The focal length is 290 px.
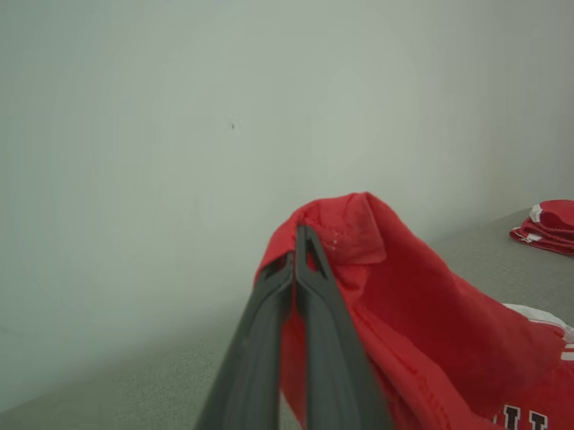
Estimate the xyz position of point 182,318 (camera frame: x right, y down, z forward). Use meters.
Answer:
(-0.169, 0.167, 0.467)

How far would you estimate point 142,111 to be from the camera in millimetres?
363

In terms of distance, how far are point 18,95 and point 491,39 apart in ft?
2.490

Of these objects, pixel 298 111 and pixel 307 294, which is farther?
pixel 298 111

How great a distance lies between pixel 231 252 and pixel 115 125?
0.787 ft

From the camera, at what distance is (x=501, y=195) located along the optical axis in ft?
2.205

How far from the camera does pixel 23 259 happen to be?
36.3 centimetres

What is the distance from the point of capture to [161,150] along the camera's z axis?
0.384 metres

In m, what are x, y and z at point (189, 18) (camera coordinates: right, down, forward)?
(-0.122, -0.245, 0.350)

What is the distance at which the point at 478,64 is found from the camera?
53.5 centimetres

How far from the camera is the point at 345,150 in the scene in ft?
1.594

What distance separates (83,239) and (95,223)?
0.027 metres

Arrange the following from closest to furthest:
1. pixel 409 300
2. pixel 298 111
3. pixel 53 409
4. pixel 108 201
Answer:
pixel 409 300
pixel 53 409
pixel 108 201
pixel 298 111

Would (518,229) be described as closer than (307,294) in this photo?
No

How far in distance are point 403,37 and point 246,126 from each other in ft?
1.000

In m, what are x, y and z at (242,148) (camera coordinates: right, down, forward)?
(-0.066, -0.097, 0.423)

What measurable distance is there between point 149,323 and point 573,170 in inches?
42.80

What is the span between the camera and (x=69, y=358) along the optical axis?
0.419 m

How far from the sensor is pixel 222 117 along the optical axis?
1.310 feet

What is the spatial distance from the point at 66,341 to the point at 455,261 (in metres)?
0.571

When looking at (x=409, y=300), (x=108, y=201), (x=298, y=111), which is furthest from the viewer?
(x=298, y=111)

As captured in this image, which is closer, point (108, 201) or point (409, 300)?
point (409, 300)

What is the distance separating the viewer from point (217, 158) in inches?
16.30
